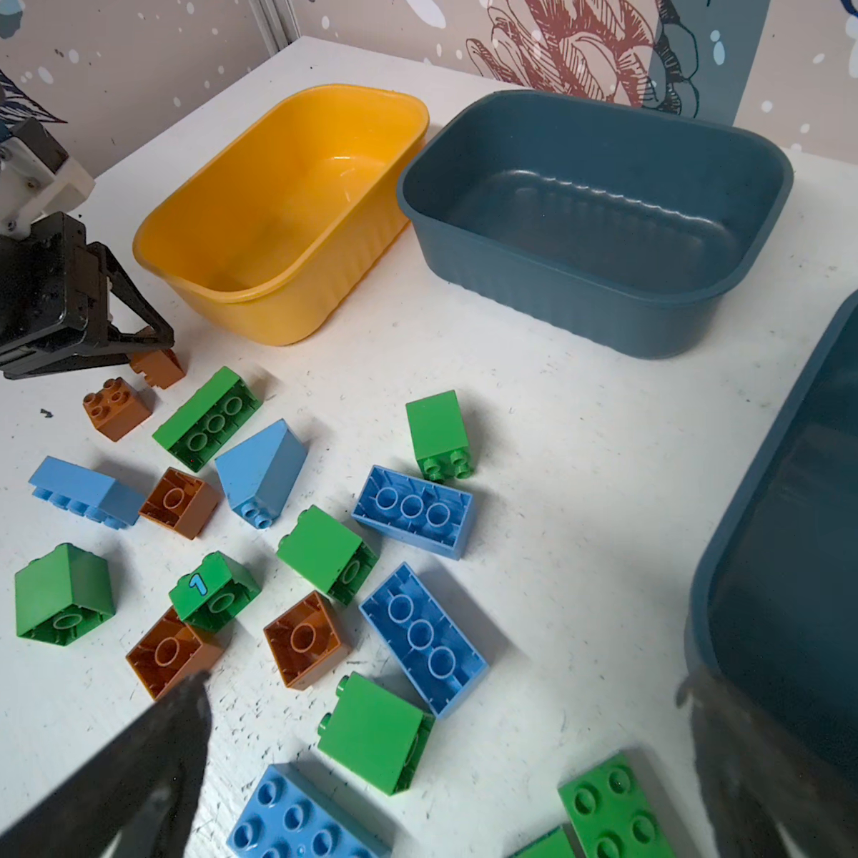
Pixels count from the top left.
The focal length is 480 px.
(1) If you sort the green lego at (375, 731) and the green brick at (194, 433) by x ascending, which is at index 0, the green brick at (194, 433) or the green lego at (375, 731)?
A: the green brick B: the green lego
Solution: A
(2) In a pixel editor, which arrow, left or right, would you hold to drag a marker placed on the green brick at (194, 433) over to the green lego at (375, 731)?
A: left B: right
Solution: B
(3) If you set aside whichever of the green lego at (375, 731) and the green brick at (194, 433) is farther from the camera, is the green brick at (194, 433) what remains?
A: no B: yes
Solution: A
